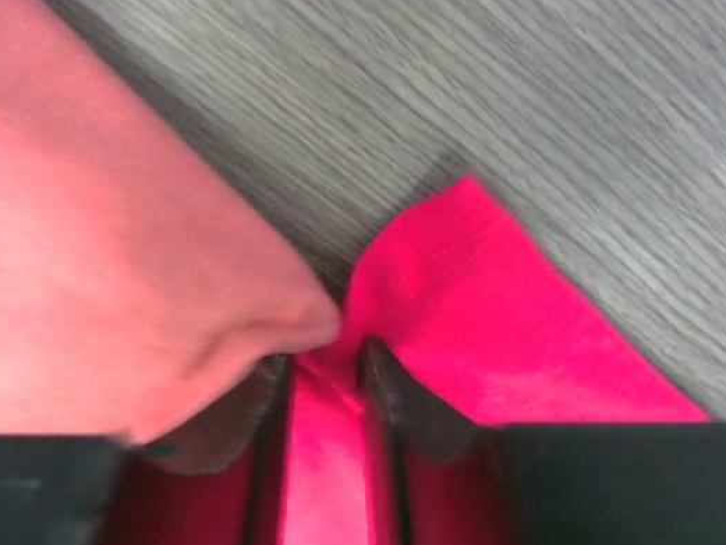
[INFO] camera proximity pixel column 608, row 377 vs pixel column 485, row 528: pixel column 485, row 528
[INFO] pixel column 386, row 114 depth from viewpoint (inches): 5.2
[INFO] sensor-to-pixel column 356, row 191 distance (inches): 5.5
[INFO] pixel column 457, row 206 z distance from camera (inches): 5.5
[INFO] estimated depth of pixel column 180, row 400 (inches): 6.2
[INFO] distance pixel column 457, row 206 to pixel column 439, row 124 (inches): 0.8
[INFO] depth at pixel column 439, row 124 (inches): 5.3
